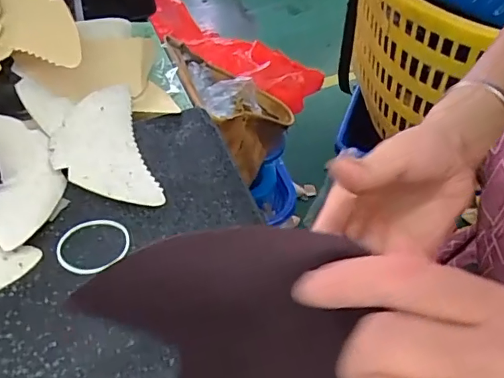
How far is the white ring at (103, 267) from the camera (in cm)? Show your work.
Edge pixels: (55, 247), (129, 247)
Physical span ≈ 5.3 cm
Apparent span = 129 - 55 = 74 px
Focal length ≈ 490 px
Depth = focal length × physical span / apparent span = 490 × 5.3 / 74 = 35.1 cm
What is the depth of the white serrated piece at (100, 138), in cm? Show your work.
Edge pixels: (106, 87), (147, 206)
Physical span ≈ 10.7 cm
Apparent span = √((147 - 106)² + (206 - 87)²) = 126 px
Depth = focal length × physical span / apparent span = 490 × 10.7 / 126 = 41.6 cm
